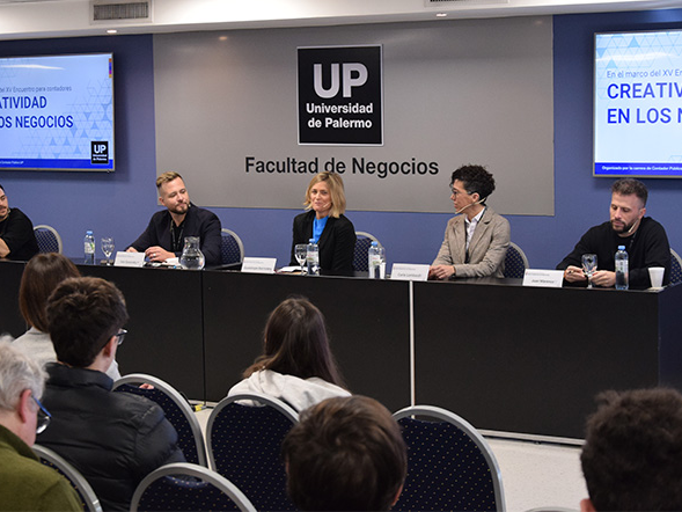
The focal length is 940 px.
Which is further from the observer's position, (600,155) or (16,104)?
(16,104)

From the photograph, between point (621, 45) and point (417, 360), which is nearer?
point (417, 360)

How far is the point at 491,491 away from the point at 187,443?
98 centimetres

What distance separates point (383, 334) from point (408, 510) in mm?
2409

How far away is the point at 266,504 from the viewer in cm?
266

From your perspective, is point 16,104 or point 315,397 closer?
point 315,397

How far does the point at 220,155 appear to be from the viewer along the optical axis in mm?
7199

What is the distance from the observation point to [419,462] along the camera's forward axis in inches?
98.5

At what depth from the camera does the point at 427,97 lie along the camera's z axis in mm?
6532

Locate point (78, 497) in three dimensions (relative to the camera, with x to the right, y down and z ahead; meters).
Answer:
(-0.56, 0.51, 1.99)

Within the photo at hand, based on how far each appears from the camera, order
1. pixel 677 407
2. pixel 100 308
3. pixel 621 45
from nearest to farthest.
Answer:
pixel 677 407, pixel 100 308, pixel 621 45

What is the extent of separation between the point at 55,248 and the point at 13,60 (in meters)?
2.10

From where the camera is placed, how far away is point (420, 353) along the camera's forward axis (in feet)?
16.1

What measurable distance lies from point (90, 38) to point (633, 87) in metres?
4.20

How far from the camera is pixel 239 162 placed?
7144mm

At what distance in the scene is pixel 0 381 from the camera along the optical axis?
1.92m

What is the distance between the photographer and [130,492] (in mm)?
2303

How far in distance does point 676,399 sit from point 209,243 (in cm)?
453

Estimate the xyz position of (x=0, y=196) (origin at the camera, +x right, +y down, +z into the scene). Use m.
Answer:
(-2.25, -0.39, 6.18)

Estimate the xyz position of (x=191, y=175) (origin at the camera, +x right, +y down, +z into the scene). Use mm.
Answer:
(-1164, -627, 7306)

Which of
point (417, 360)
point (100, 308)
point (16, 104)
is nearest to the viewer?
point (100, 308)

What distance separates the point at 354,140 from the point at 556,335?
8.66 ft

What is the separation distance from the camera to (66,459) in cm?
231
